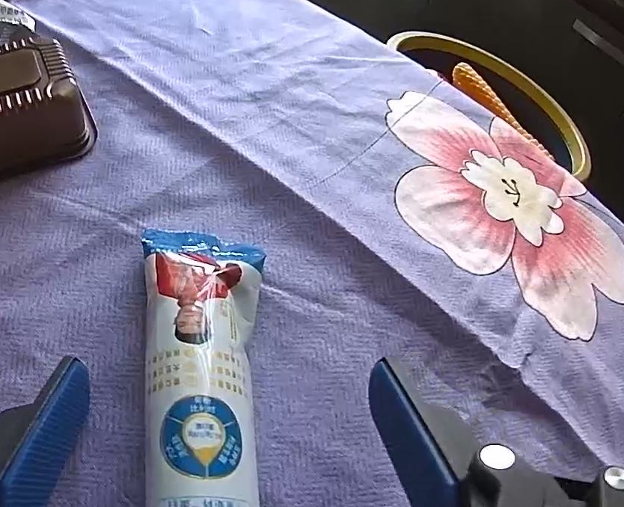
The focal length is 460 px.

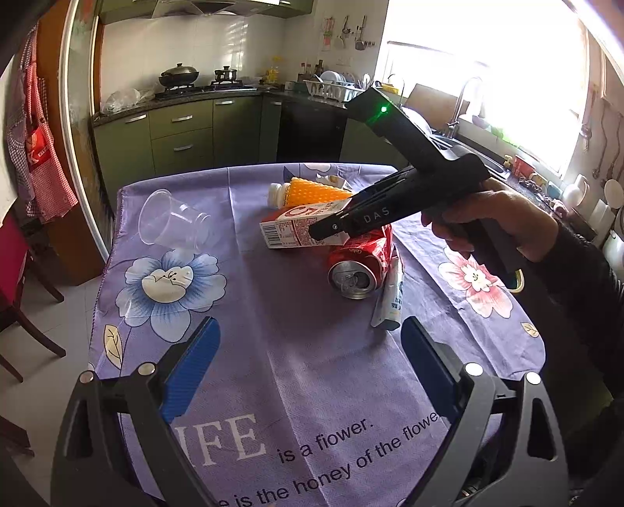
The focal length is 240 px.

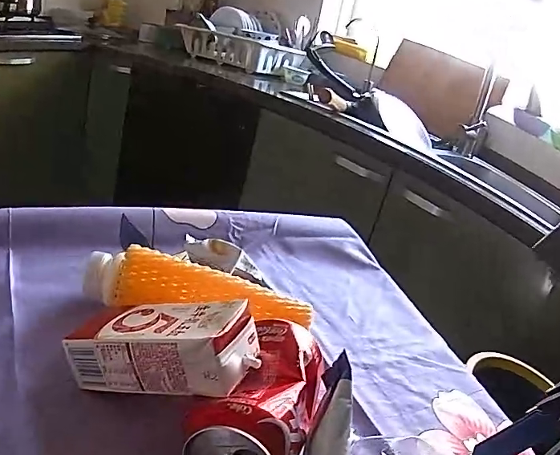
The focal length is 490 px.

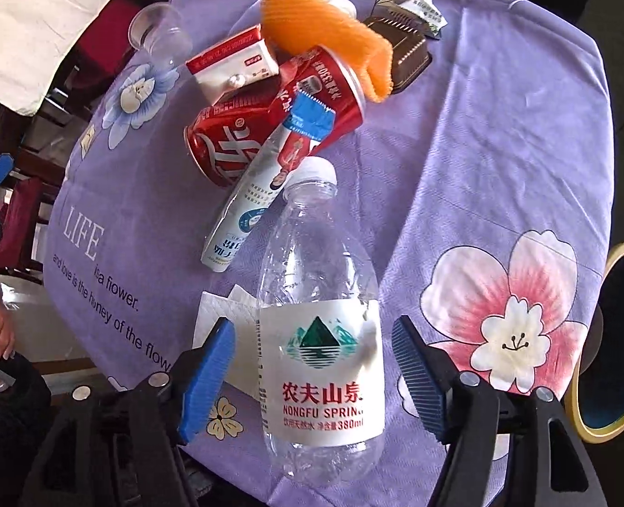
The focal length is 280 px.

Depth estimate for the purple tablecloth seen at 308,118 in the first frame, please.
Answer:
21.2 centimetres.
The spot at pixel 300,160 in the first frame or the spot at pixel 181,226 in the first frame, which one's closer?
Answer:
The spot at pixel 181,226 in the first frame.
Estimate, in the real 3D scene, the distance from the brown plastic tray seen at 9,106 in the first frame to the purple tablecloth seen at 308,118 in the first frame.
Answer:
13.2 centimetres.
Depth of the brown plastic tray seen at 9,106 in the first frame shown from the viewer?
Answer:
13.3 centimetres.
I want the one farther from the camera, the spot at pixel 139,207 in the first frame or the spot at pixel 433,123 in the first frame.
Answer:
The spot at pixel 433,123 in the first frame.
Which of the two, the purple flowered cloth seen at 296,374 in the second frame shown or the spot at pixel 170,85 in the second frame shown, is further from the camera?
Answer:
The spot at pixel 170,85 in the second frame shown.
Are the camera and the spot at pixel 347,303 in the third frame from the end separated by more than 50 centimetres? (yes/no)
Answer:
No.
